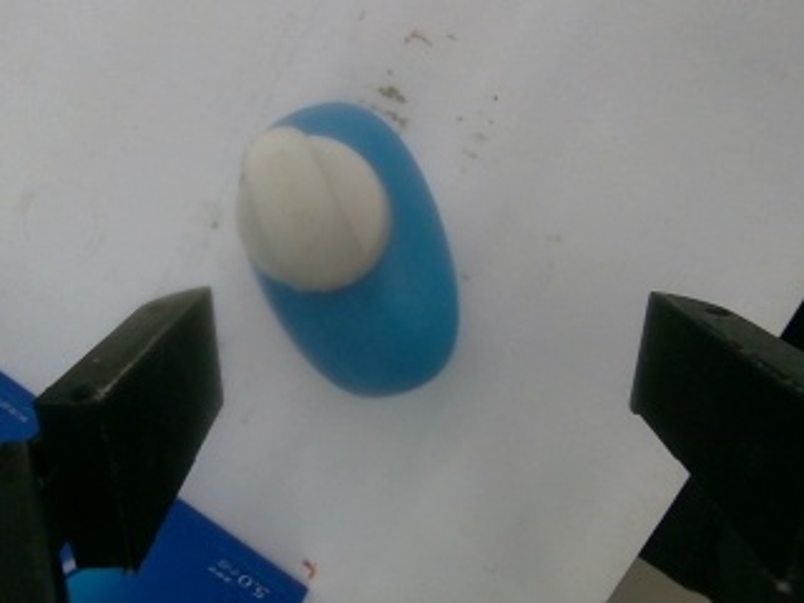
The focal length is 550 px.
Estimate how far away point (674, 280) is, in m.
0.283
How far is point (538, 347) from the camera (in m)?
0.293
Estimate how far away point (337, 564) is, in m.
0.311
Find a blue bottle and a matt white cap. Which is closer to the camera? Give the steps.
Blue bottle: at (380, 312), depth ≈ 13.5 cm
Matt white cap: at (315, 212), depth ≈ 11.0 cm
Comparison: 11.0 < 13.5
Answer: matt white cap
